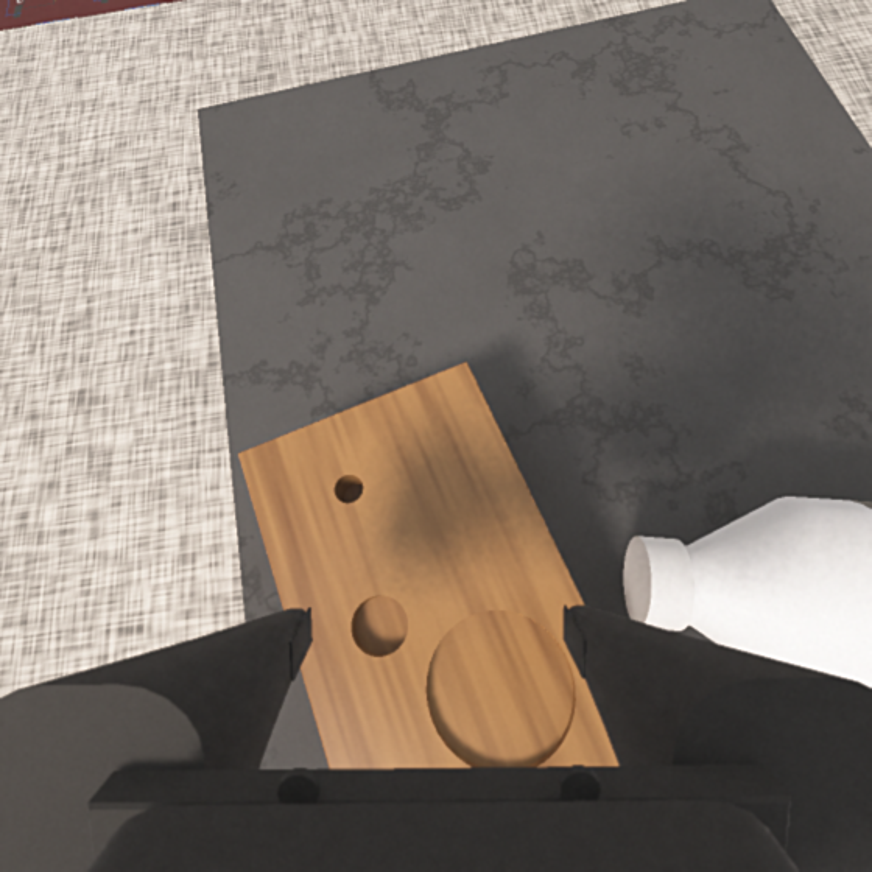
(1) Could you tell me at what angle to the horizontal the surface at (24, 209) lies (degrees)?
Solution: 0 degrees
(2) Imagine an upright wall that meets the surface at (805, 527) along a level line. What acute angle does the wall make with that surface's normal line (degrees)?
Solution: 49 degrees
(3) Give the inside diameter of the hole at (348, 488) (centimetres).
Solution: 1 cm
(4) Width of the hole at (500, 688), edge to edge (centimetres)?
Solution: 4 cm
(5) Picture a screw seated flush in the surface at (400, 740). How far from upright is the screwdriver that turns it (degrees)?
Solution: 0 degrees
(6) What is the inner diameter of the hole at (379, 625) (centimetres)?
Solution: 2 cm
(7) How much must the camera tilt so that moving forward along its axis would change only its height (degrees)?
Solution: 19 degrees
